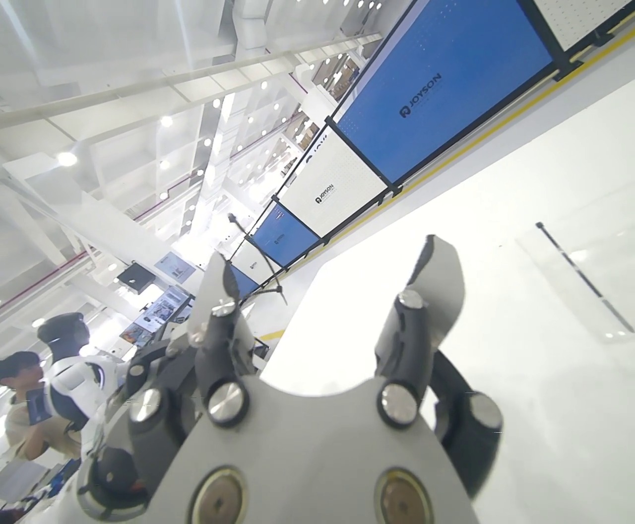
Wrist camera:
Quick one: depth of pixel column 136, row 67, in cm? 295.6
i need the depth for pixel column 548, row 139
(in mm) 339
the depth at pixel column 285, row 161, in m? 5.868
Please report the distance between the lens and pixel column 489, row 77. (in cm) 148.1
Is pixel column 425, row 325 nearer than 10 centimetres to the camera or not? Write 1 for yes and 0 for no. 1
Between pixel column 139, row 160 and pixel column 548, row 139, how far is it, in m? 5.015
